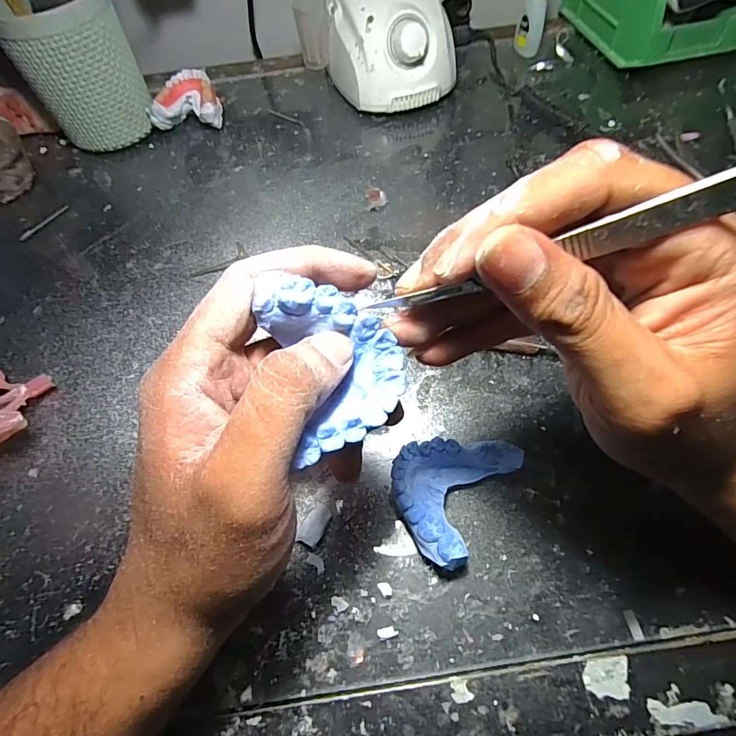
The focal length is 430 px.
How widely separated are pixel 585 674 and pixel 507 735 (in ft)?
0.144

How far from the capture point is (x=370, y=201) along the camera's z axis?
354 mm

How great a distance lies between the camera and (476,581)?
210mm

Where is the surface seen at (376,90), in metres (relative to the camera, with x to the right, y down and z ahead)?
(0.008, -0.254, 0.402)

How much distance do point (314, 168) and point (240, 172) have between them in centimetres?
6.7

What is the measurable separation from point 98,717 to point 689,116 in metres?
0.568

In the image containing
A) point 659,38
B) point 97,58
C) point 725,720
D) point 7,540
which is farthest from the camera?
point 659,38

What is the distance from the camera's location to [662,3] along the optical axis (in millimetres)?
384

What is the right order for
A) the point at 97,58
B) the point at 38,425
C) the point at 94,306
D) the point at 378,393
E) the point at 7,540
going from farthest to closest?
1. the point at 97,58
2. the point at 94,306
3. the point at 38,425
4. the point at 7,540
5. the point at 378,393

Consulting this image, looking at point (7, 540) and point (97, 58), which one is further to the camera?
point (97, 58)

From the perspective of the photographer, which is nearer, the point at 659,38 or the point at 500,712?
the point at 500,712

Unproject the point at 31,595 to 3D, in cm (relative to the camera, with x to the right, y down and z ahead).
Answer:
(-17.3, 11.7, 21.6)

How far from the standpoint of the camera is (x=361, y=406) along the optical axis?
0.478 ft

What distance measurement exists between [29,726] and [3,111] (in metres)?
0.514

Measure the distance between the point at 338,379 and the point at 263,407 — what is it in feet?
0.093

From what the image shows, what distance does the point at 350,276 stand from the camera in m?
0.160

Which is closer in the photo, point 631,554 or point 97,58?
point 631,554

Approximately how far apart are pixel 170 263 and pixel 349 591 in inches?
10.69

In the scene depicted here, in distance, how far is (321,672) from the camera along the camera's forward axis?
19.4cm

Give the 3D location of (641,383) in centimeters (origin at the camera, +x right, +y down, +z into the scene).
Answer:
(7.5, 0.4, 11.7)

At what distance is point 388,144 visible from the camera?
1.318 feet

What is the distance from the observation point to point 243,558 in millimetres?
122

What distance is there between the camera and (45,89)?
0.365 meters
